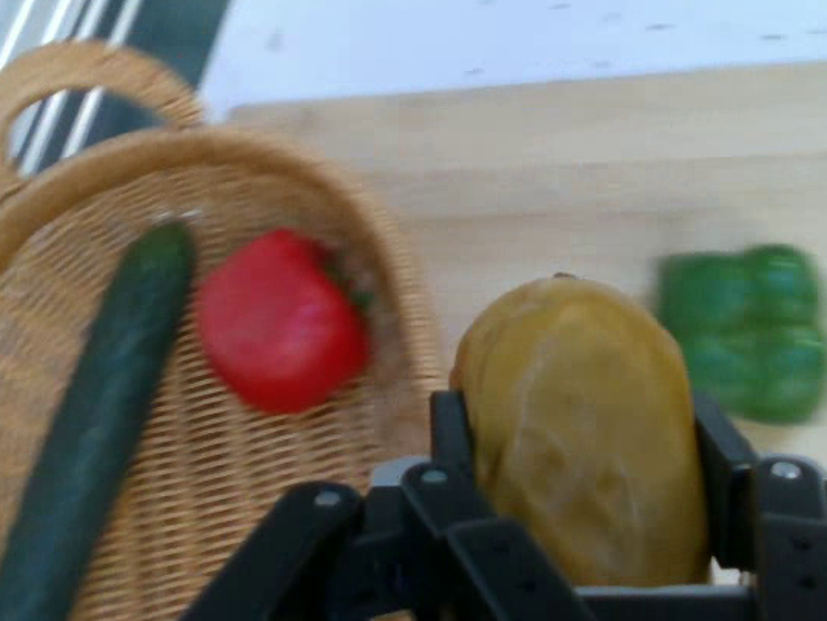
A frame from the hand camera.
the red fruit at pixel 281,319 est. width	6.2 cm
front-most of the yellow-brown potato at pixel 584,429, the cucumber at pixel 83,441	The yellow-brown potato
